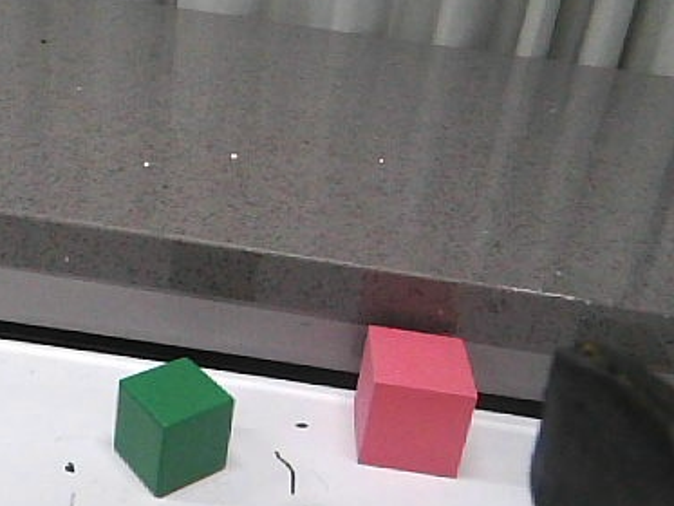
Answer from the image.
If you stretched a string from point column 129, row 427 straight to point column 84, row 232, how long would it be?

14 centimeters.

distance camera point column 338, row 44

107 centimeters.

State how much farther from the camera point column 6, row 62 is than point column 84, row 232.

26 centimeters.

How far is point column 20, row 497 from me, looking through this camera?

48 centimeters.

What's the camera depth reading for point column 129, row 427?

50 centimeters.

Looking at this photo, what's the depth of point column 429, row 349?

56 centimeters.

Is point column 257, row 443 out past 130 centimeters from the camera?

No.

